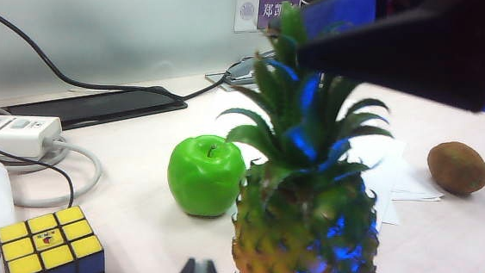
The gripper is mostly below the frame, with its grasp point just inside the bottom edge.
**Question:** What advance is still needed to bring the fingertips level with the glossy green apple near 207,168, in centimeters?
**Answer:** About 22.7 cm.

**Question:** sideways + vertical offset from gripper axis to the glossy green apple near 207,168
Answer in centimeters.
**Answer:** Left 2.2 cm / down 14.5 cm.

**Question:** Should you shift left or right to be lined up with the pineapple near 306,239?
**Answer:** Right.

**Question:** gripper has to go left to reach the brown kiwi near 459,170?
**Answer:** No.

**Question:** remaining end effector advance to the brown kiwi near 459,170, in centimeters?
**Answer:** About 30.2 cm.

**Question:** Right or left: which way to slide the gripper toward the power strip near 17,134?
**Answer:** Left.

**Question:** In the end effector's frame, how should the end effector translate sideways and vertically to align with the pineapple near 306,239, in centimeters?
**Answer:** Right 4.8 cm / down 10.0 cm.

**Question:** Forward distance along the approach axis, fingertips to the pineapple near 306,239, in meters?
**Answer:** About 0.101 m.

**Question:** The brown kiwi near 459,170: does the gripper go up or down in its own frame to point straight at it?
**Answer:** Down.

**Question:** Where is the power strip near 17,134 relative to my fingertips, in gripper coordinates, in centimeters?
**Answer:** Left 23.6 cm / down 15.4 cm / forward 29.7 cm.

